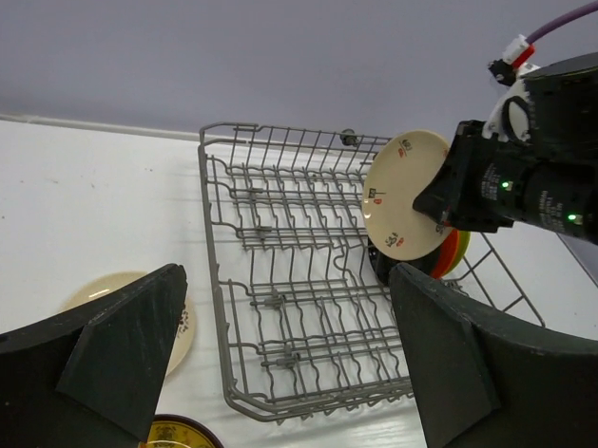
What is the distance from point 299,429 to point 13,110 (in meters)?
0.668

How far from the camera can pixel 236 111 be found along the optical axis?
0.693 metres

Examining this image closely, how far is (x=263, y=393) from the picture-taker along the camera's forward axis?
0.422 m

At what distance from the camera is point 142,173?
60.4 centimetres

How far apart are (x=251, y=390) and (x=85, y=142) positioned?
484 millimetres

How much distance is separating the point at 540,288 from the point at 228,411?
59.2 cm

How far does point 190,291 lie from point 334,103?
44.5cm

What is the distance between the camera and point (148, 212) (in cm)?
55.4

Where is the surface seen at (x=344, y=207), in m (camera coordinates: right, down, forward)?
(0.082, -0.030, 0.671)

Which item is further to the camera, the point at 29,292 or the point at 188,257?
the point at 188,257

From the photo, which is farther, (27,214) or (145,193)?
(145,193)

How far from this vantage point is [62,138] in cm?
61.0

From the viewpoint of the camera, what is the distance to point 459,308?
3.69 inches

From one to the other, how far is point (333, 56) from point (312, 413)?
55.3 cm

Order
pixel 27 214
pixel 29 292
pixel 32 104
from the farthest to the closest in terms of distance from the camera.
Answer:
pixel 32 104, pixel 27 214, pixel 29 292

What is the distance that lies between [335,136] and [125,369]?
0.688 metres

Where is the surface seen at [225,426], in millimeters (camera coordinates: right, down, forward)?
(-79, 217, 392)

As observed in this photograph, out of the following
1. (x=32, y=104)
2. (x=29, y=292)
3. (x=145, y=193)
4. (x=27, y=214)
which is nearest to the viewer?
(x=29, y=292)

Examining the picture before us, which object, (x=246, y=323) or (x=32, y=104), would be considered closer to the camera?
(x=246, y=323)

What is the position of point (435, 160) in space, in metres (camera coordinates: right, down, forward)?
(0.147, -0.068, 0.399)

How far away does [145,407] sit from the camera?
11.3 centimetres

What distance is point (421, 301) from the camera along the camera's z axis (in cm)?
11.3

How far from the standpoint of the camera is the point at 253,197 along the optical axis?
0.624 metres
